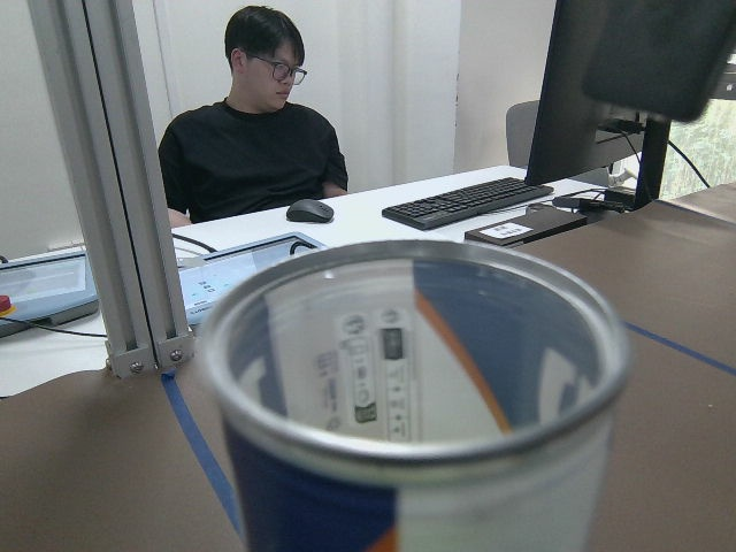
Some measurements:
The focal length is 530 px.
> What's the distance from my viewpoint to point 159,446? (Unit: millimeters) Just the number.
372
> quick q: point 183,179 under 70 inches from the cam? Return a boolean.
True
